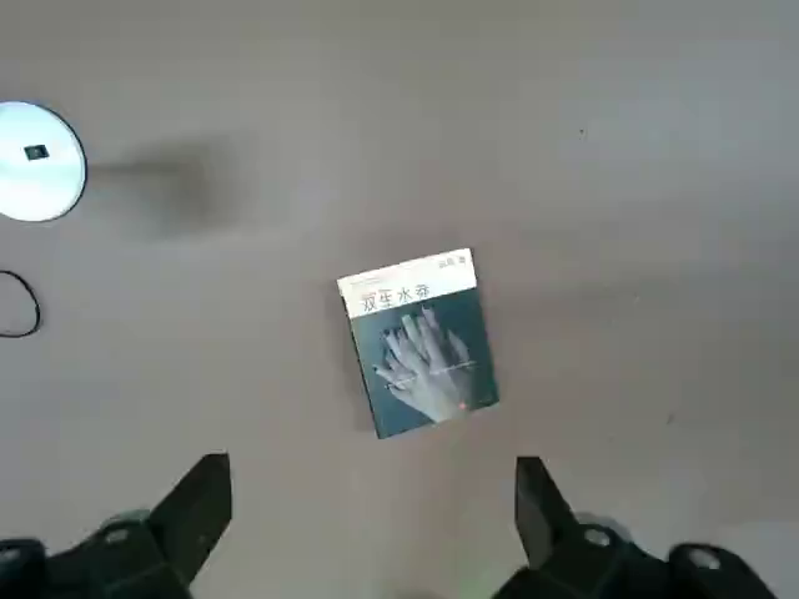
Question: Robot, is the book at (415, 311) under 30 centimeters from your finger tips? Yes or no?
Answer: no

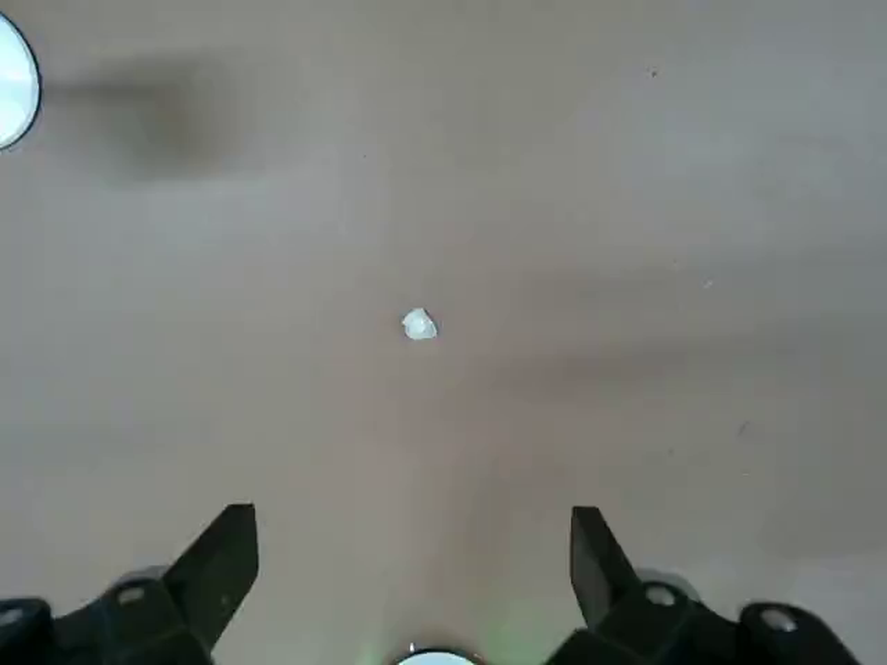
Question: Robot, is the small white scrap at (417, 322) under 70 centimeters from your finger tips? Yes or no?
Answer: yes

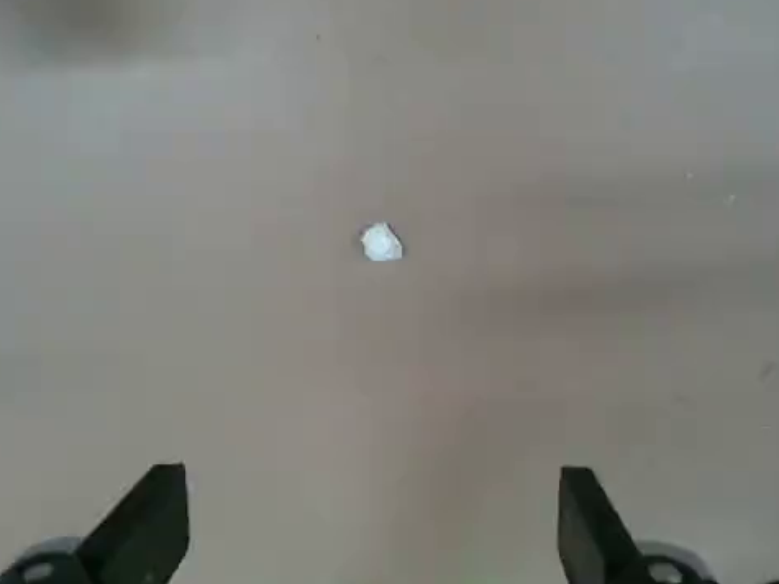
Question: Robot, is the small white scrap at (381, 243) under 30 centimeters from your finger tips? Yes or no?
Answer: no

